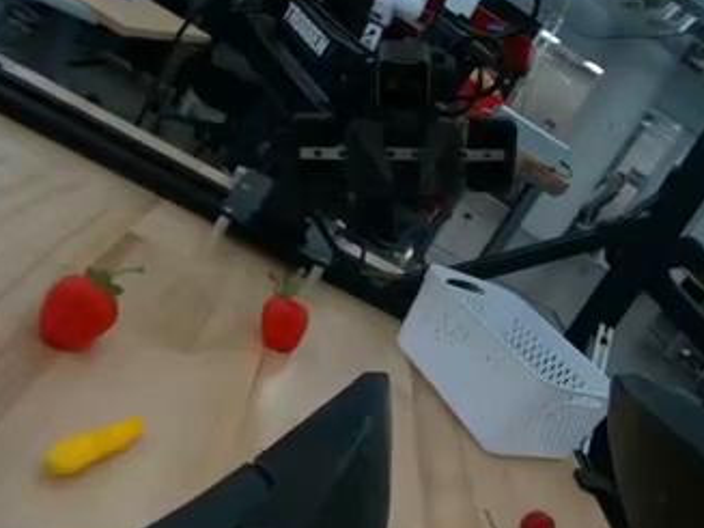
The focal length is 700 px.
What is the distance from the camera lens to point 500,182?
60.4cm

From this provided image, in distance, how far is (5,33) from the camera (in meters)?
1.71

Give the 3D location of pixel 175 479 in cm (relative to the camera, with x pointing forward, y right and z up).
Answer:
(37.6, -9.2, -11.4)

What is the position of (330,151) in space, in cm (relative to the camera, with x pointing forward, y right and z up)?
(61.1, -1.7, 9.6)

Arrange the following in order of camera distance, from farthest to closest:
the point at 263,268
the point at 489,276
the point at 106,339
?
the point at 489,276 → the point at 263,268 → the point at 106,339

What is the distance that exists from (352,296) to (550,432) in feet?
0.86

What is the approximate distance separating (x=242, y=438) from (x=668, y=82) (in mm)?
5016

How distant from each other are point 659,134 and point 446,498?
189.56 inches

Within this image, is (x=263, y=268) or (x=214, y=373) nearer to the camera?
(x=214, y=373)

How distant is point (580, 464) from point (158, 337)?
417 mm

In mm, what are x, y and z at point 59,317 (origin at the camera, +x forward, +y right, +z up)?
(428, -169, -32)

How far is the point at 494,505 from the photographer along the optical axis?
513 millimetres

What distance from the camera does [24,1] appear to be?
1683 mm

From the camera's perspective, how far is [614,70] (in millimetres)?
4707

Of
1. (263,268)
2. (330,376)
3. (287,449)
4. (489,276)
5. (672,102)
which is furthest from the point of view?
(672,102)

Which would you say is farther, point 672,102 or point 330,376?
point 672,102

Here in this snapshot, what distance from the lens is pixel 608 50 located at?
4712 millimetres

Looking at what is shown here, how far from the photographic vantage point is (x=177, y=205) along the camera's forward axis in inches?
29.18

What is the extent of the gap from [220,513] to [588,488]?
25.07 inches

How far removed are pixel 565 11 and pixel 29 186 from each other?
471.2 centimetres

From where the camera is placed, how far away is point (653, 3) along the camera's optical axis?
463.5 centimetres

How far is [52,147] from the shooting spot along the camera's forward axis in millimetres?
708

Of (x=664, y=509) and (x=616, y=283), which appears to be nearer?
(x=664, y=509)
